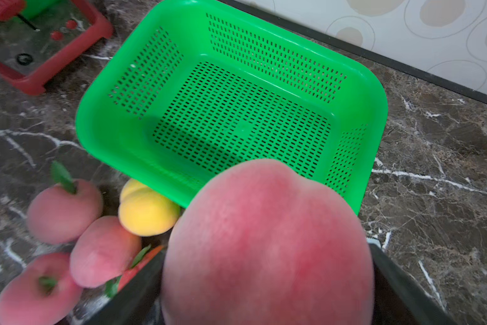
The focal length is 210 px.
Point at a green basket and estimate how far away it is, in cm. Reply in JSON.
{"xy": [214, 91], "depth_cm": 38.7}
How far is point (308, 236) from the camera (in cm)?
6.5
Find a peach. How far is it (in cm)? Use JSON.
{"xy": [269, 256], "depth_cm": 6.2}
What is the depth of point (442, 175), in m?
0.363
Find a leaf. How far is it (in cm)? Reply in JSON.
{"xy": [61, 176], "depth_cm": 28.4}
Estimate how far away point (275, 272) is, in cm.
6.1
